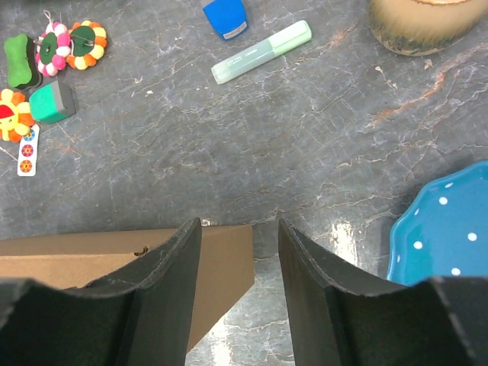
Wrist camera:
Q: If this photo were rotated a quarter turn anticlockwise, which part would the flower toy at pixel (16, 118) end up in, bottom or top?
[A] top
[B] bottom
A: B
Q: Someone directly behind the camera, looking where it looks, wants to face the teal block at pixel (51, 102). Should they turn right or left?
[A] right
[B] left
A: B
